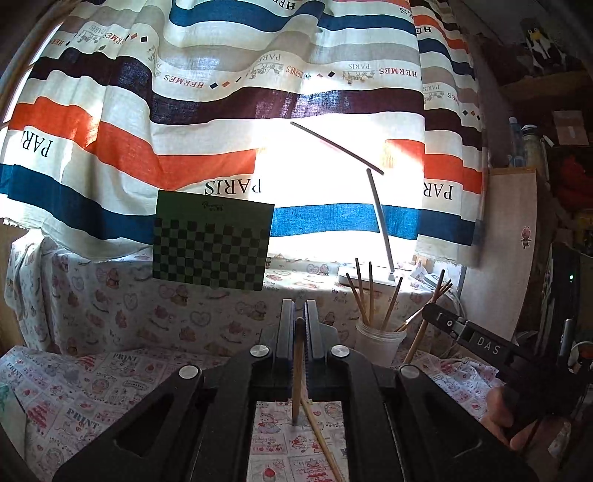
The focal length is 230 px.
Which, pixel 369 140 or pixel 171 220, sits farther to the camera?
pixel 369 140

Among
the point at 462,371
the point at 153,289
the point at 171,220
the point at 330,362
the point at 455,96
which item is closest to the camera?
the point at 330,362

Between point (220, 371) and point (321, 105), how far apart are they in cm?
53.1

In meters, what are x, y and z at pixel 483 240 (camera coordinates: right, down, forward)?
(0.482, -0.018, 0.438)

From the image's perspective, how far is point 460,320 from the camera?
0.149 m

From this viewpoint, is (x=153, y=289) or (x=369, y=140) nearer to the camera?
(x=153, y=289)

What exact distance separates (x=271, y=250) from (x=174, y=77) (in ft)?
1.439

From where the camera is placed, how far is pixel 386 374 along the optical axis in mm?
68

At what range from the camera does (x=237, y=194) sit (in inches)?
17.92

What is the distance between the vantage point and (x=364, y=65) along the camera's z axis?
0.394 m

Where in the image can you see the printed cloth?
(92, 393)

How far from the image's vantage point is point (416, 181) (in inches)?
15.83

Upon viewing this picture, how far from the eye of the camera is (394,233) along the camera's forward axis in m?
0.442

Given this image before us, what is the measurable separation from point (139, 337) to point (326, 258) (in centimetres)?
42.8

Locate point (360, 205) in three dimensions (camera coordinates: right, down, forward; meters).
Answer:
(0.147, -0.095, 0.491)

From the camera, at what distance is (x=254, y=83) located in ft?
1.051

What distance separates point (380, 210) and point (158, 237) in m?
0.403

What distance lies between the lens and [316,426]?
22.7 cm
